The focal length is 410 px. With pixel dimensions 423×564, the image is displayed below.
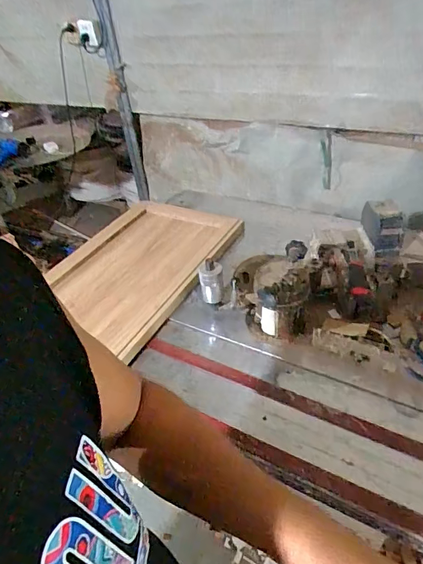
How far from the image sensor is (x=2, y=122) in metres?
2.267

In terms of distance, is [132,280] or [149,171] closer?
[132,280]

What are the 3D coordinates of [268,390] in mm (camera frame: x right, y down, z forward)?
(112, 214, 802)

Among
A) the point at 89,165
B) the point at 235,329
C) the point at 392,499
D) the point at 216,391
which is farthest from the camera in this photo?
the point at 89,165

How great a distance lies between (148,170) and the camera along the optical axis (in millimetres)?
1852

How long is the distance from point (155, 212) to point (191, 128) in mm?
528

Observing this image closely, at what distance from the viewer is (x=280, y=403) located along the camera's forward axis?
0.781 m

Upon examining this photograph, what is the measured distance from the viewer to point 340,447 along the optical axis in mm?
702

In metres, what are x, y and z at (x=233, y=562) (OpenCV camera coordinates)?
(0.070, 0.898, 1.300)

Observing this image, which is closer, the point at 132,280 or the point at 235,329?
the point at 235,329

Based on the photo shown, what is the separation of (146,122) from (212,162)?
32.0 cm

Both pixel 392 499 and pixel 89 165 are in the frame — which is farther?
pixel 89 165

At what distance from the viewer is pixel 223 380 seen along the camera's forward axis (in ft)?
2.694

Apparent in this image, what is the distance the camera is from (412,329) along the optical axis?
0.844 metres

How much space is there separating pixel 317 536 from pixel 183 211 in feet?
3.461

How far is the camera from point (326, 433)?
72.7 centimetres

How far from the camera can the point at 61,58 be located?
1529mm

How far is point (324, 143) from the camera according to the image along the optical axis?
137.8cm

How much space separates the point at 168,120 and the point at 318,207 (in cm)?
70.2

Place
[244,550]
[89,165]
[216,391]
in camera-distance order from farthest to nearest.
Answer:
[89,165], [244,550], [216,391]

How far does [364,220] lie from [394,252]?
11.8cm

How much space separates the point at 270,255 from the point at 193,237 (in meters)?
0.256

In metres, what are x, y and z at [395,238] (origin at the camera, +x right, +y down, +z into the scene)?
(0.485, -0.114, 1.067)
